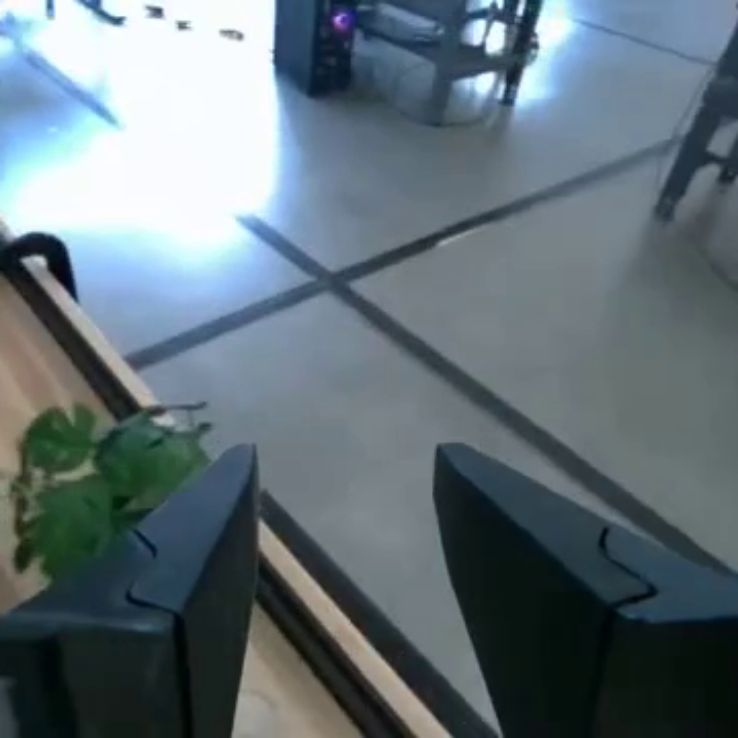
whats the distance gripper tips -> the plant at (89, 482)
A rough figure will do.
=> Approximately 0.31 meters.
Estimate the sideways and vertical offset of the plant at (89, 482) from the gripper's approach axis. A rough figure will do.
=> 0.13 meters to the left, 0.14 meters down.
